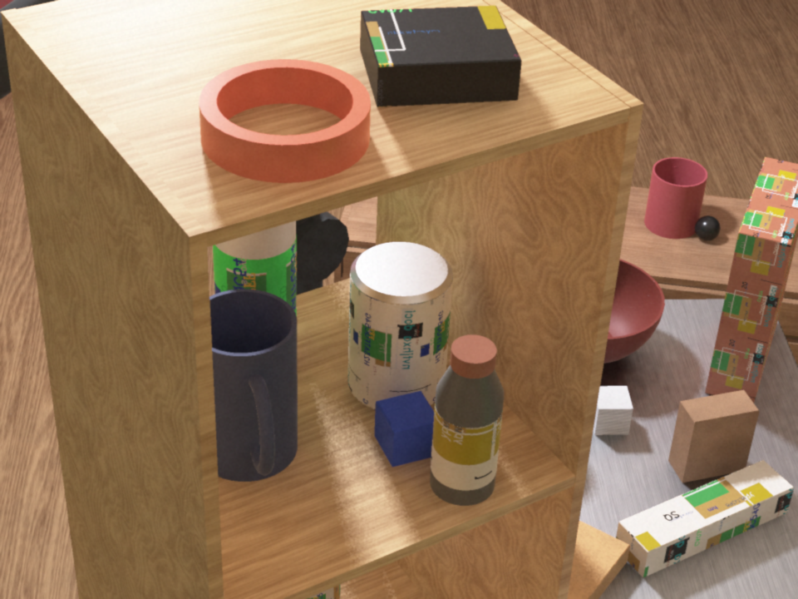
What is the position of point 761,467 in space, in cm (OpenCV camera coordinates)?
(35.9, 16.7, 149.8)

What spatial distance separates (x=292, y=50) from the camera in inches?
37.01

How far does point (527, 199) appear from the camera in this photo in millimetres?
1029

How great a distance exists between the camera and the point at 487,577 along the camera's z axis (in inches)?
49.41

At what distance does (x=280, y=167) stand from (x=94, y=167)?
0.446ft

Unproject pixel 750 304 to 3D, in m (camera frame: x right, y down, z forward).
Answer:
(0.361, 0.005, 1.556)

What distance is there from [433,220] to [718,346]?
55.4 centimetres

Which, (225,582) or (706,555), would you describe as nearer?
(225,582)

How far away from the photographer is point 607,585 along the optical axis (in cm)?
140.8

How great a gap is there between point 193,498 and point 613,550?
0.62 meters

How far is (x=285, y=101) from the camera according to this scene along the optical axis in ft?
2.91

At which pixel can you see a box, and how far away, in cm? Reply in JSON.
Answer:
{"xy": [756, 281], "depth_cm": 153.8}

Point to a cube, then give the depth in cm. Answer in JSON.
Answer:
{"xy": [613, 411], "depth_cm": 156.2}

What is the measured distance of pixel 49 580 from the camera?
2449 millimetres

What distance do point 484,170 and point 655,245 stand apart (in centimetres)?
152.3

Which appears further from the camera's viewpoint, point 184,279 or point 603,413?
point 603,413

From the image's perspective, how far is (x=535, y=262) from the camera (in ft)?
3.42

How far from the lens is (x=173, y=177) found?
820 mm

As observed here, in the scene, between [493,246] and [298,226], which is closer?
[493,246]
